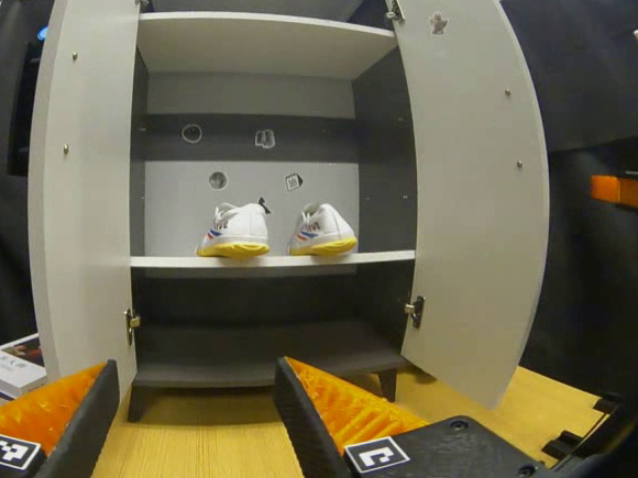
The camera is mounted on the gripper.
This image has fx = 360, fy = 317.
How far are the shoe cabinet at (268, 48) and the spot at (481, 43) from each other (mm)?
353
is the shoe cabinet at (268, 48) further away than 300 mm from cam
yes
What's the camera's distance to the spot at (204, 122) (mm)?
551
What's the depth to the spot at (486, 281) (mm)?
405
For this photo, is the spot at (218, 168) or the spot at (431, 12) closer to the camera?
spot at (431, 12)
